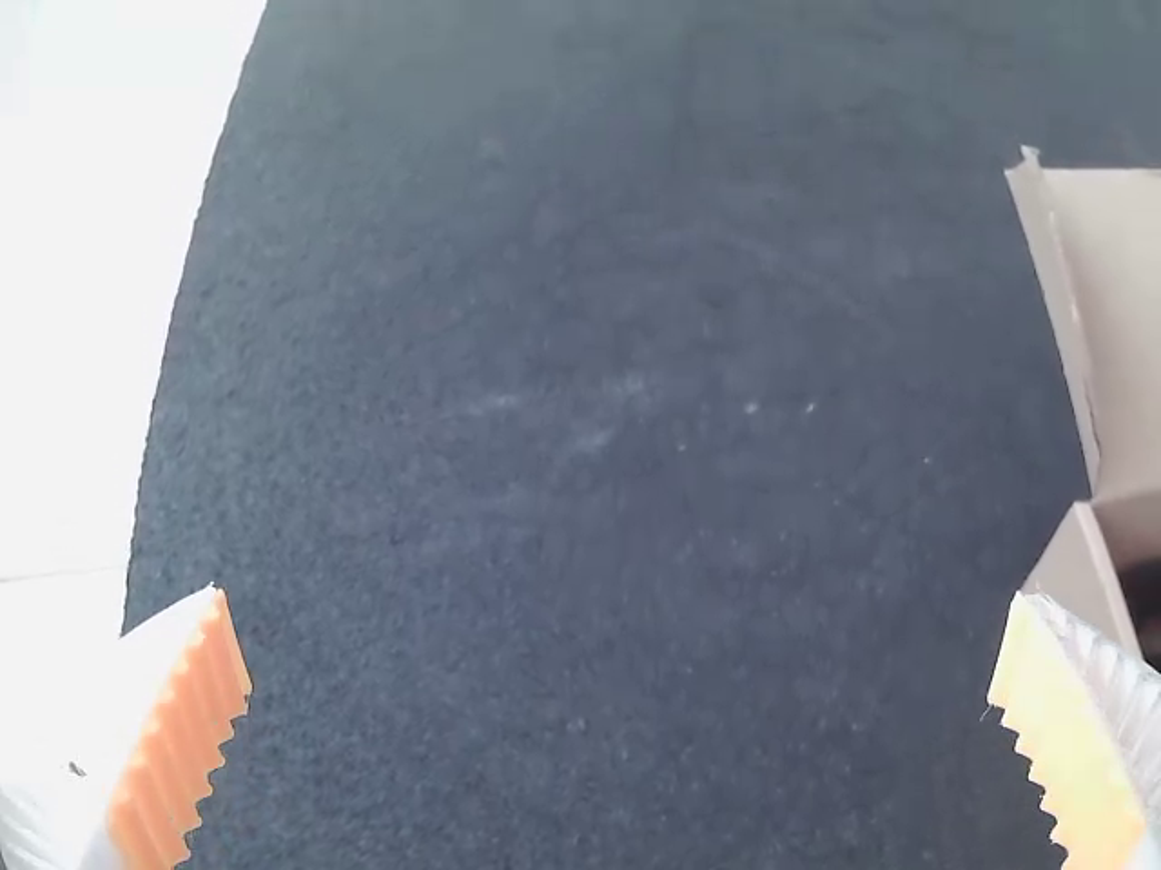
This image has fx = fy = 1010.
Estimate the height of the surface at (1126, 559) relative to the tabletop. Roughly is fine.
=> 40 millimeters
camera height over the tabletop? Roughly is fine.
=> 355 millimeters
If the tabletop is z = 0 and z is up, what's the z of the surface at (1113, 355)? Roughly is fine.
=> 107 millimeters
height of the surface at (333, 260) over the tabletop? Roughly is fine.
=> 0 millimeters
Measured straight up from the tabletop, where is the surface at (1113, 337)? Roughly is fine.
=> 109 millimeters
